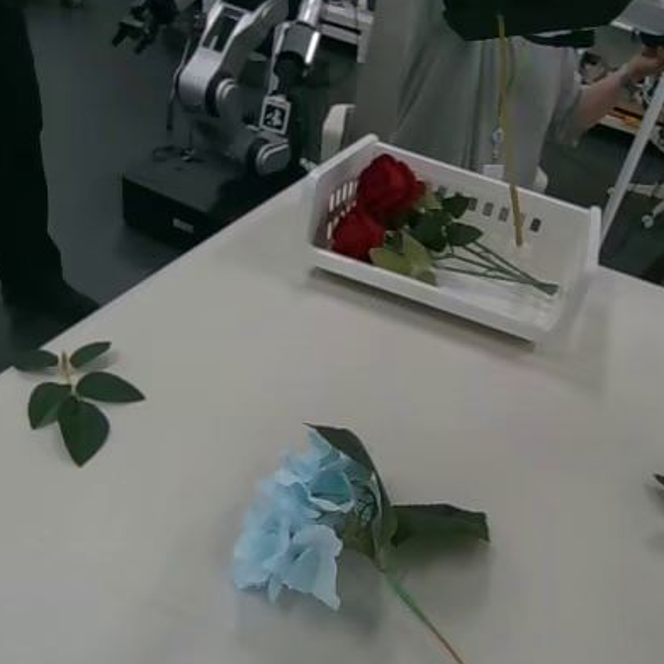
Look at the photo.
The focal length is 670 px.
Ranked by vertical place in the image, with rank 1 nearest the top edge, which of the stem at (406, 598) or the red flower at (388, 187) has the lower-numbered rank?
the red flower

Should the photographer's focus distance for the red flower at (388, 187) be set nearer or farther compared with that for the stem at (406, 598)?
farther

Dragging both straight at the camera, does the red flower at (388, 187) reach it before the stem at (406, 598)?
no

